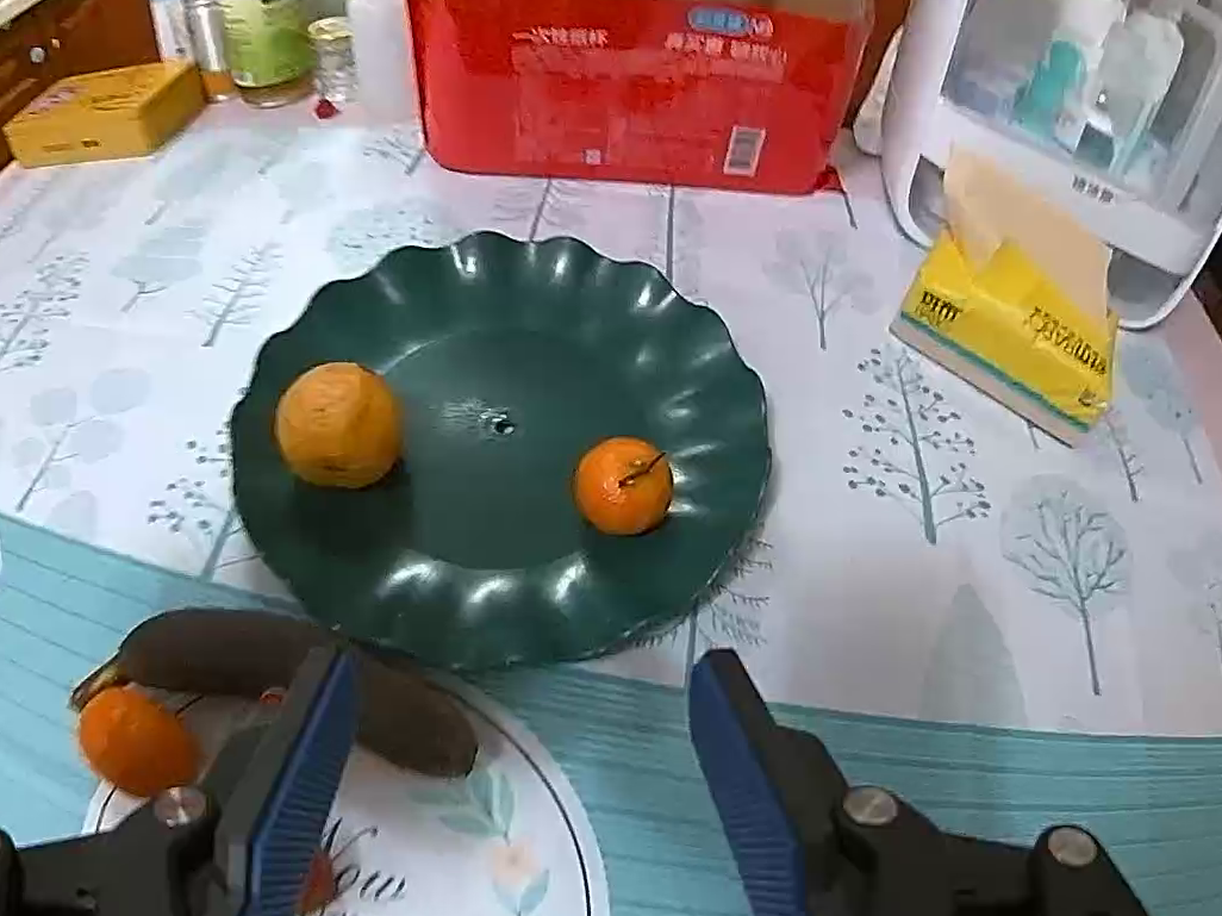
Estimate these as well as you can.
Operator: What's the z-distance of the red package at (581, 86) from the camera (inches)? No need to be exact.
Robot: 16 in
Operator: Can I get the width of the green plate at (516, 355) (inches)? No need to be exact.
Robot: 9 in
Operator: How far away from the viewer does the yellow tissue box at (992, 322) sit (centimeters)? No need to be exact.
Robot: 33 cm
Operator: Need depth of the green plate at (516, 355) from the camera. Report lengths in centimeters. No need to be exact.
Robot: 36 cm
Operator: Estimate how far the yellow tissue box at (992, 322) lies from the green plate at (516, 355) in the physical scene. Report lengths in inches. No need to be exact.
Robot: 10 in
